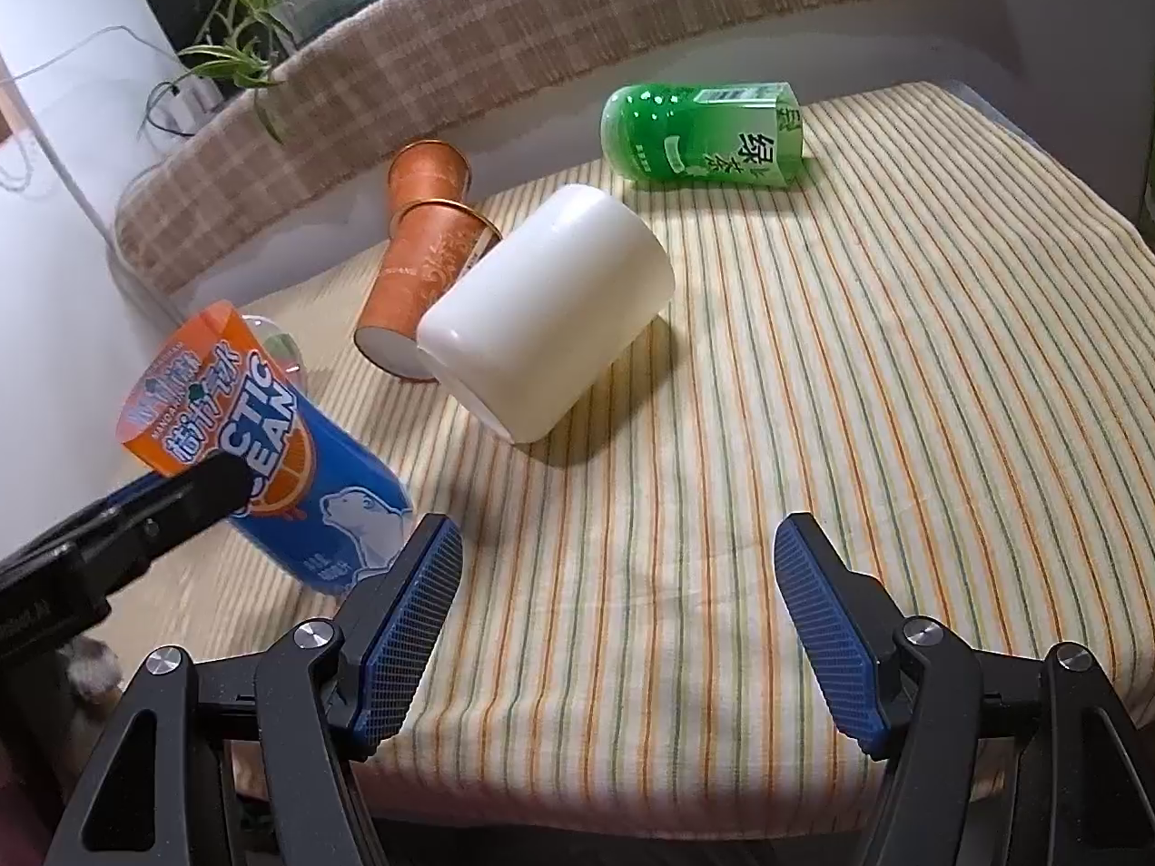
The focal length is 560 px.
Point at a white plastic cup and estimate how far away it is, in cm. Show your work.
Pixel: (561, 299)
Opposite edges: (488, 253), (609, 365)
Size in pixels = sqrt((609 - 488)**2 + (365 - 253)**2) = 165 px
Real size ~ 6.7 cm
Distance from the camera = focal length * real size / size in pixels = 560 * 6.7 / 165 = 22.7 cm
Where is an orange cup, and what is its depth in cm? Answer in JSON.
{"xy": [439, 237], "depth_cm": 28.5}
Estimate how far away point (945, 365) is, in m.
0.19
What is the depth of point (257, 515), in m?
0.16
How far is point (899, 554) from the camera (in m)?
0.15
